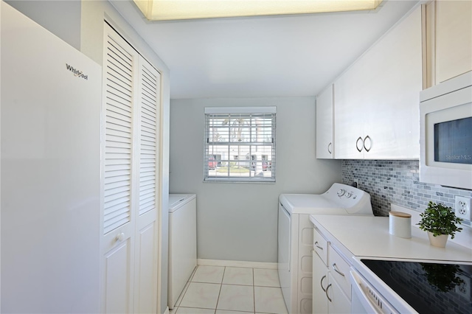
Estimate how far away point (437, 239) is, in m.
1.04
